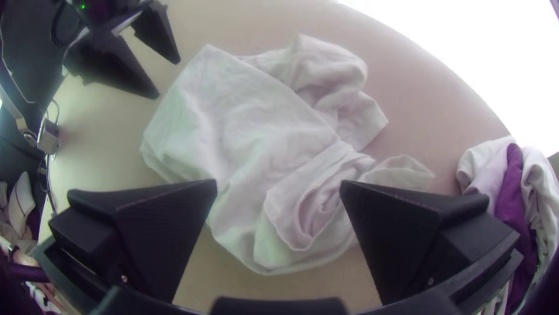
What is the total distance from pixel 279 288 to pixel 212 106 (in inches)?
7.91

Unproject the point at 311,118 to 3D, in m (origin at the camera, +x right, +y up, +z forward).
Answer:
(0.027, 0.013, 0.170)

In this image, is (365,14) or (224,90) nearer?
(224,90)

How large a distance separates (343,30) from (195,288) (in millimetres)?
430

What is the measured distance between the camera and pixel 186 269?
0.17 meters

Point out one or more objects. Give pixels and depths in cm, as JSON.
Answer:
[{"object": "shirt", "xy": [245, 129], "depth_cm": 16.6}]

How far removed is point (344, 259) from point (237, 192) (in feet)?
0.46

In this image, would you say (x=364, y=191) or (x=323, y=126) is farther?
(x=323, y=126)

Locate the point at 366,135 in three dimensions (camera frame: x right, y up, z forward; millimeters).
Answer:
(100, -2, 218)

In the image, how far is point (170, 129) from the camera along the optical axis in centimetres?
18.3

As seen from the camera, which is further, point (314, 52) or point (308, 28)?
point (308, 28)

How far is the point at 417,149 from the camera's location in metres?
0.21

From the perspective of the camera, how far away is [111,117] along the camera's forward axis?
0.26 meters

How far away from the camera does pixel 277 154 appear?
152 millimetres

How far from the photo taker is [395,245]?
5.5 centimetres

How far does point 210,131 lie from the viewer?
166 millimetres

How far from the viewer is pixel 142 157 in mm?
230

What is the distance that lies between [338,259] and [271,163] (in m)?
0.13
